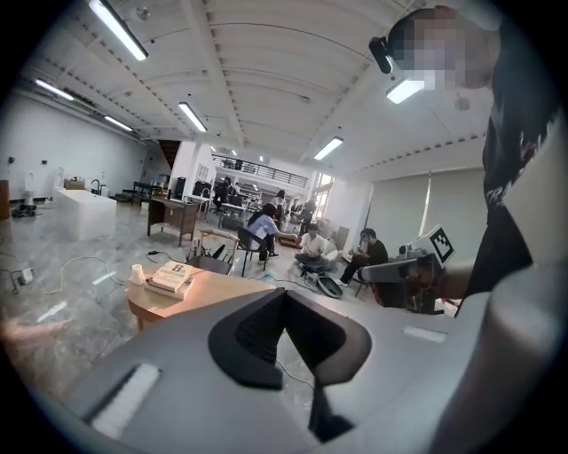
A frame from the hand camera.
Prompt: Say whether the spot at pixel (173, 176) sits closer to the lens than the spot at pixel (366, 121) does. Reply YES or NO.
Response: NO

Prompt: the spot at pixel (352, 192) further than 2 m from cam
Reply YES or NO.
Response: YES

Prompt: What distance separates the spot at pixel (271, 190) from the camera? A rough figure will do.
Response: Approx. 5.6 m

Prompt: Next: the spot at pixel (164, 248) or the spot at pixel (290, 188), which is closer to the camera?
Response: The spot at pixel (164, 248)

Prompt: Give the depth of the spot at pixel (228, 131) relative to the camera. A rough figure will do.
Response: Approx. 3.4 m

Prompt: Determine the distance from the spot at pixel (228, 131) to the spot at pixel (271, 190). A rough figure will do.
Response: Approx. 2.8 m

